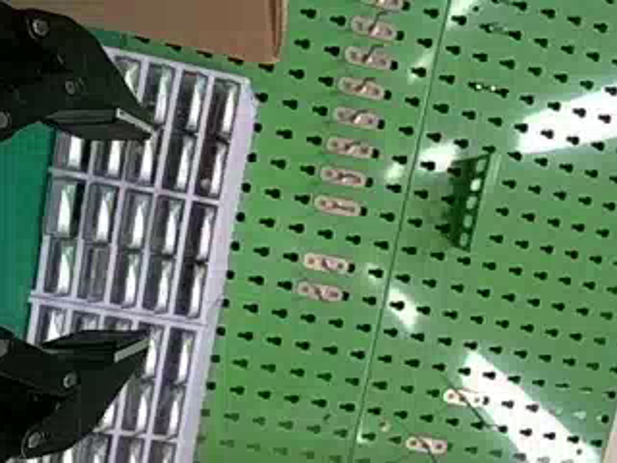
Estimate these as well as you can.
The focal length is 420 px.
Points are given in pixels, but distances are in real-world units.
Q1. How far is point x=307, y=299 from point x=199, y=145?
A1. A straight line from point x=307, y=299 to point x=199, y=145 would be 32.7 cm long.

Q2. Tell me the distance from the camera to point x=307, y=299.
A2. Point x=307, y=299 appears at a camera distance of 73.1 cm.

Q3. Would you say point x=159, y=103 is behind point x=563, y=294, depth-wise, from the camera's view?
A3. no

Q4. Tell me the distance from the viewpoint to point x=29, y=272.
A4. Measured from the camera, point x=29, y=272 is 55.6 cm away.

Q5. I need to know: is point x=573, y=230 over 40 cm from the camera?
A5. yes

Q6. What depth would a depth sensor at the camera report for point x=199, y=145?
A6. Point x=199, y=145 sits 54.6 cm from the camera.

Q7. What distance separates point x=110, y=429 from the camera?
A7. From the look of it, point x=110, y=429 is 57.8 cm from the camera.

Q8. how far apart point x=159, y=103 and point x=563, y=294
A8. Taking depth into account, point x=159, y=103 and point x=563, y=294 are 74.9 cm apart.

